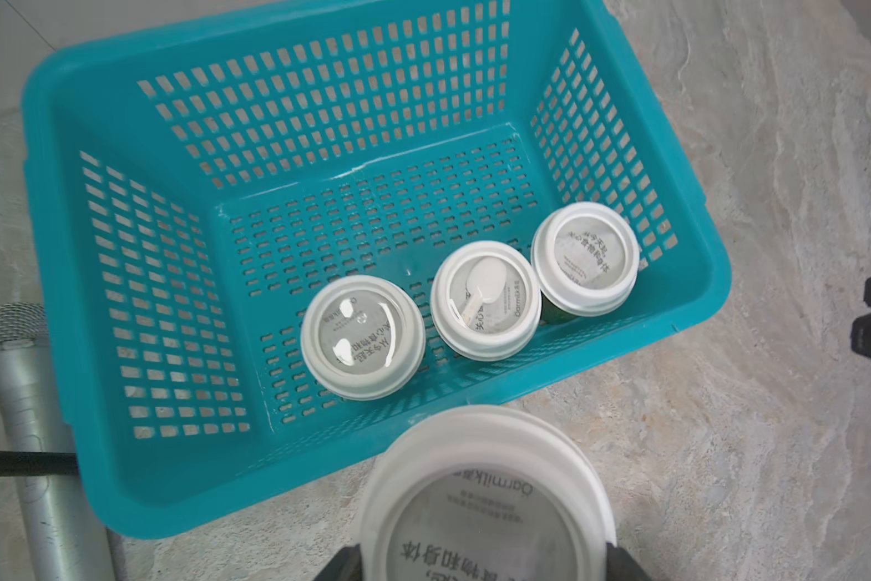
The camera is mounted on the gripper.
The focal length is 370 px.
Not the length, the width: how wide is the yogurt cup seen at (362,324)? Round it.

7 cm

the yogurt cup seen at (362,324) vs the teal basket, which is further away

The teal basket

